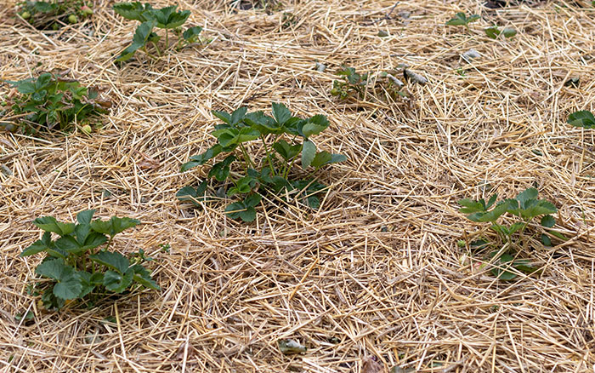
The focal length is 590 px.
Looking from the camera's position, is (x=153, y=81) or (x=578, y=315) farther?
(x=153, y=81)

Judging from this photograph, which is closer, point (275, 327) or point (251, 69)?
point (275, 327)

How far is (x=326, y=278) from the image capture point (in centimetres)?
198

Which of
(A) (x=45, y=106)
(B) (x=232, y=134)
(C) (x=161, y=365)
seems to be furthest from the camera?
(A) (x=45, y=106)

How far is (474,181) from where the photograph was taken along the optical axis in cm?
233

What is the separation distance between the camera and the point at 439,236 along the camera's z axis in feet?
6.93

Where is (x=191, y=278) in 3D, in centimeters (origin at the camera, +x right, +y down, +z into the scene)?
(-35, 31, 198)

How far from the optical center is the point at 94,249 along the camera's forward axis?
204cm

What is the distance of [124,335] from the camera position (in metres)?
1.81

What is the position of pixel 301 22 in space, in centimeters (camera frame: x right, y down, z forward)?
(2, -89, 321)

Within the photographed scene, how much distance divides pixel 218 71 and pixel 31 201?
1.07 meters

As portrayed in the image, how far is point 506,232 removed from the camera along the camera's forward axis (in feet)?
6.55

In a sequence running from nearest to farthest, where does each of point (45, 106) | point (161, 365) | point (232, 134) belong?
1. point (161, 365)
2. point (232, 134)
3. point (45, 106)

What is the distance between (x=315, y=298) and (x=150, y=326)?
1.72 feet

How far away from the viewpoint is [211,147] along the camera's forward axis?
2.26 meters

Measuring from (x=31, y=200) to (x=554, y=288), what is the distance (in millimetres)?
1927

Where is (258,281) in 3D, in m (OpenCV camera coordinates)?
(-0.13, 0.32, 1.97)

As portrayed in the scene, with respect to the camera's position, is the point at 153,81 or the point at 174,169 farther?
the point at 153,81

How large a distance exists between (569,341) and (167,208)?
144 cm

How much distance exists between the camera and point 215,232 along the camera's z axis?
213 centimetres

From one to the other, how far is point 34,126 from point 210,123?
793 mm

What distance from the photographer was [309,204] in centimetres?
223

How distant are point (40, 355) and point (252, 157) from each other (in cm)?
107
